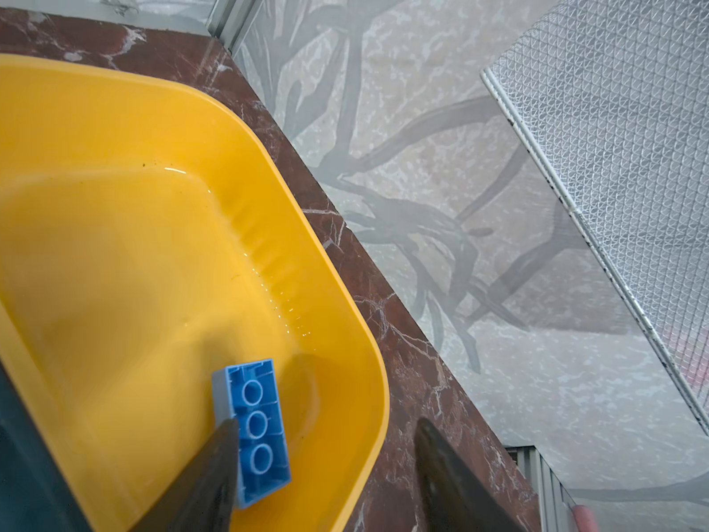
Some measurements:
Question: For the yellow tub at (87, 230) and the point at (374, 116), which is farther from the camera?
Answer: the point at (374, 116)

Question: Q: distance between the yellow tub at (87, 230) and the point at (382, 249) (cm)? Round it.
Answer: approx. 35 cm

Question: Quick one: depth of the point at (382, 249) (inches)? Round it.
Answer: approx. 18 in

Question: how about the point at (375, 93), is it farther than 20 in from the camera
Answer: no

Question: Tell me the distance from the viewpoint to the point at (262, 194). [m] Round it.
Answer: approx. 0.22 m

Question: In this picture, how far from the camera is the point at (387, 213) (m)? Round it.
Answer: approx. 0.42 m

